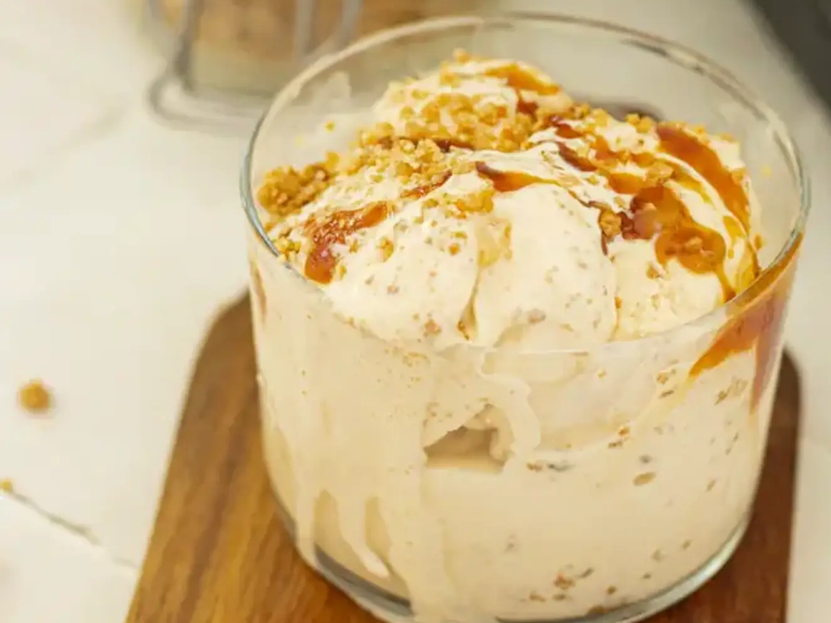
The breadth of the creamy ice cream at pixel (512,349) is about 91 millimeters.
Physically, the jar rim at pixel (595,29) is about 94 millimeters in length.
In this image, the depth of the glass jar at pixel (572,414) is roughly 483 millimeters.
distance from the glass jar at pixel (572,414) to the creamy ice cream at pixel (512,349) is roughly 14 millimeters
